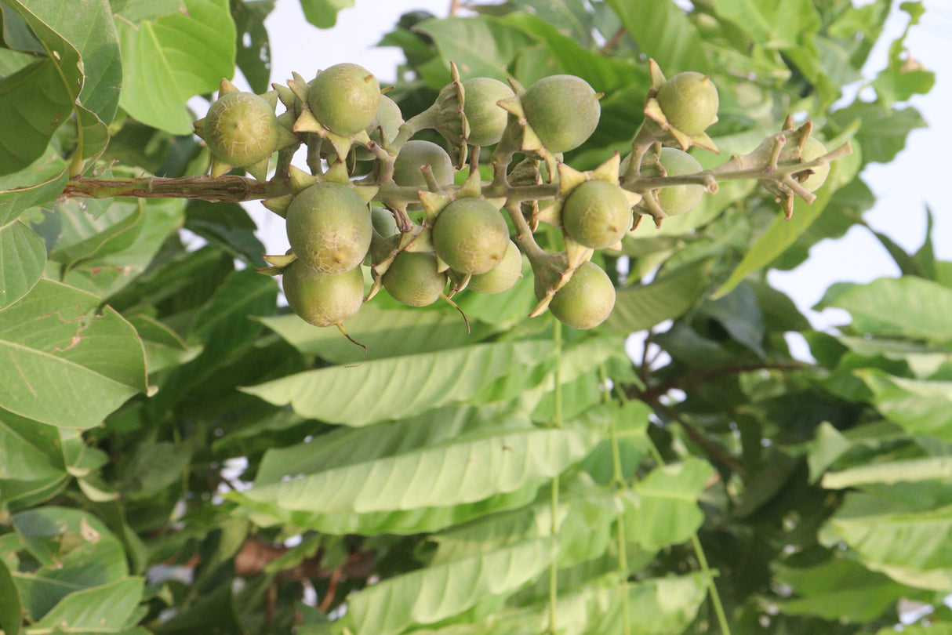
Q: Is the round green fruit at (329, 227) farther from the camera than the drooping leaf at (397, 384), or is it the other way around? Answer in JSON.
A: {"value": "drooping leaf"}
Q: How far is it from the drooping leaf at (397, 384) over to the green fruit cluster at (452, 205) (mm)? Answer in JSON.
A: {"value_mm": 208}
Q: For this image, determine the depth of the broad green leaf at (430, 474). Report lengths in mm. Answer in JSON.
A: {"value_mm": 453}
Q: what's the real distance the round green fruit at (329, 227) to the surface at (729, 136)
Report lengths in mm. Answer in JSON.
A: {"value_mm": 347}
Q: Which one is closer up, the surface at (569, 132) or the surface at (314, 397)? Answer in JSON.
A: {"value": "surface at (569, 132)"}
